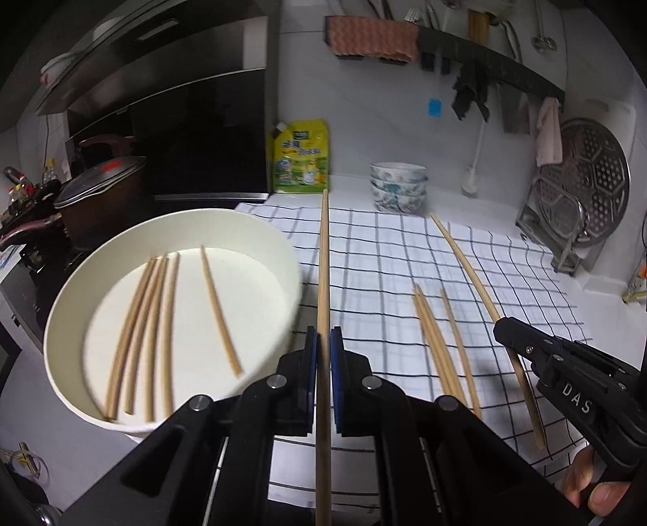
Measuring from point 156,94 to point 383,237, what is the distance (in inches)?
24.82

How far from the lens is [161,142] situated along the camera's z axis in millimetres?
463

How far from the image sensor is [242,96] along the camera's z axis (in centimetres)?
39.5

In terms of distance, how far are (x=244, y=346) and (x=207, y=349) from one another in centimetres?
3.6

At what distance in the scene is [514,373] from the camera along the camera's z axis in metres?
0.205

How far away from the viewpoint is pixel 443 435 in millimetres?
53

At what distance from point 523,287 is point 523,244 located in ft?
0.405

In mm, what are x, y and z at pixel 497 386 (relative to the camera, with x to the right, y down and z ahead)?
(187, 123, 197)

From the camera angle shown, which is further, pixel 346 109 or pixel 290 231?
pixel 346 109

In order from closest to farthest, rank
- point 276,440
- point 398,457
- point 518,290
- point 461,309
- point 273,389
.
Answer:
point 398,457 → point 273,389 → point 276,440 → point 461,309 → point 518,290

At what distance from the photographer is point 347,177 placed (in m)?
0.558

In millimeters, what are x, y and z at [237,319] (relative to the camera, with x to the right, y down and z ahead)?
(-86, 48, 234)

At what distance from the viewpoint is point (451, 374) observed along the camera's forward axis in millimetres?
211

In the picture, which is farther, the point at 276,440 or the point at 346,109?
the point at 346,109

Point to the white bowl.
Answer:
[68, 299]

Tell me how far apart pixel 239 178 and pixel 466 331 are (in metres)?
0.528

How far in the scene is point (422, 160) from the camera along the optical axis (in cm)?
50.5

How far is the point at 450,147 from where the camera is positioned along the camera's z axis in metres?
0.472
